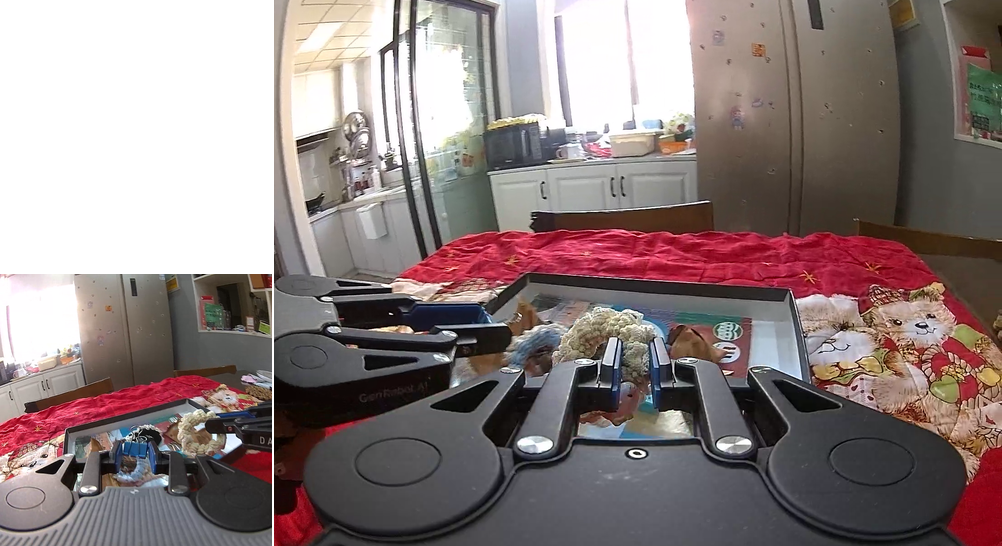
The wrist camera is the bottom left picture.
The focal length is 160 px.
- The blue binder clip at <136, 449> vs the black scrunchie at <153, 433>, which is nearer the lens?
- The blue binder clip sits closer.
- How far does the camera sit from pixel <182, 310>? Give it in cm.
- Estimated at 124.4 centimetres.
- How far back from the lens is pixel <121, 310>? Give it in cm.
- That's 117.6 centimetres.
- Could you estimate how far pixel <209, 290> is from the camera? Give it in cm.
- Approximately 100.7 centimetres.
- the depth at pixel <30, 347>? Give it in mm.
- I'd estimate 1621 millimetres.
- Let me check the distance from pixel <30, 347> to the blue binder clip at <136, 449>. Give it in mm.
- About 2227 millimetres apart.
